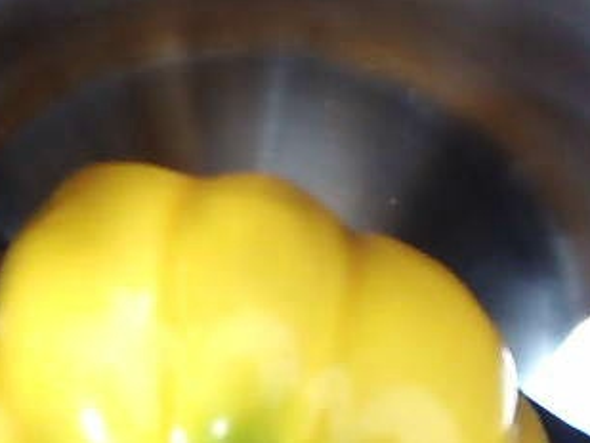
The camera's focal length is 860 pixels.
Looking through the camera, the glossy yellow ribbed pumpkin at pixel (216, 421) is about 7.1 centimetres away.
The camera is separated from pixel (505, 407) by 8.7 centimetres.
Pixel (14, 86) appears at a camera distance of 12.2 centimetres.
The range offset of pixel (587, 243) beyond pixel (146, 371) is 6.7 centimetres.
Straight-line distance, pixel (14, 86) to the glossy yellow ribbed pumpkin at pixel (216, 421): 7.1 centimetres.
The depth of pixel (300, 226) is 8.4 centimetres.
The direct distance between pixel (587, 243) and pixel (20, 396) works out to 9.7 centimetres.
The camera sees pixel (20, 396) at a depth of 7.2 centimetres.
